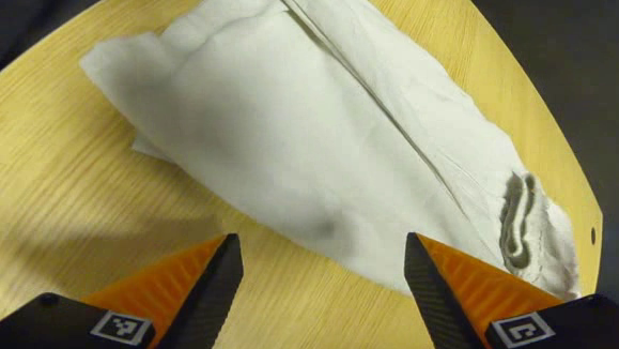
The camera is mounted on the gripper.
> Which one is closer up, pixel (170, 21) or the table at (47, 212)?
The table at (47, 212).
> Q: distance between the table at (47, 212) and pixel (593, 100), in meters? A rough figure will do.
0.78 m.
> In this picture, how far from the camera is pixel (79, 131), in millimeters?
155 mm.
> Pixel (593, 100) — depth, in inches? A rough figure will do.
19 in.
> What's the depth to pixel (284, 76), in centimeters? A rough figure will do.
21 cm.
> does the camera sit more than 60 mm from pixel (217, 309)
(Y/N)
Y.
